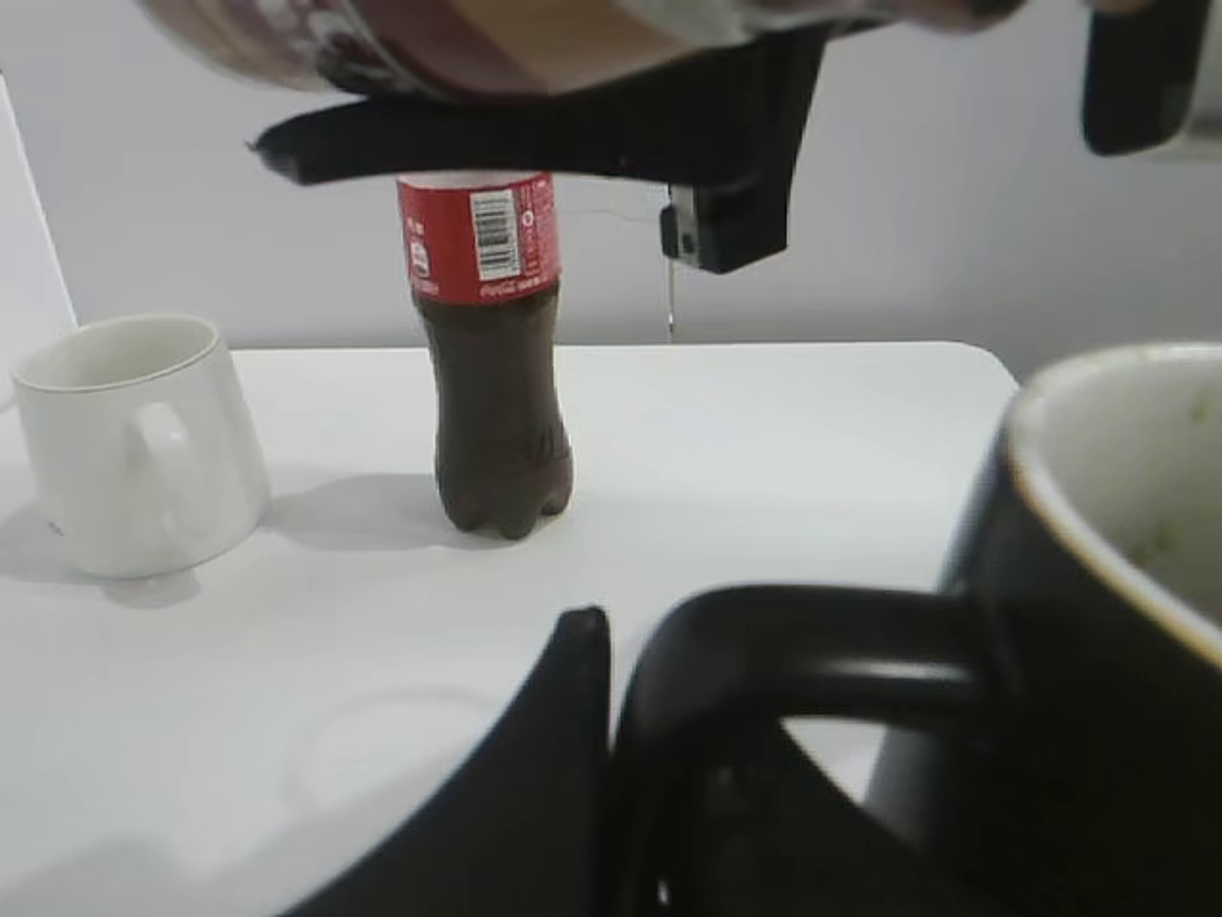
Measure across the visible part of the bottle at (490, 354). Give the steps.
Actual size ≈ 5.0 cm
Edges: (431, 360), (553, 349)
Size in the image = √((553 - 431)² + (360 - 349)²) = 122 px
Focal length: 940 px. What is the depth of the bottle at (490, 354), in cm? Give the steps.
Distance from the camera = focal length × actual size / size in the image = 940 × 5.0 / 122 = 38.5 cm
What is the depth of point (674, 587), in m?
0.38
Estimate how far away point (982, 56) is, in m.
0.55
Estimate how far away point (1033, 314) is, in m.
0.62
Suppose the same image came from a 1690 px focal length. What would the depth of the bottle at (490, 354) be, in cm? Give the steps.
Distance from the camera = focal length × actual size / size in the image = 1690 × 5.0 / 122 = 69.3 cm
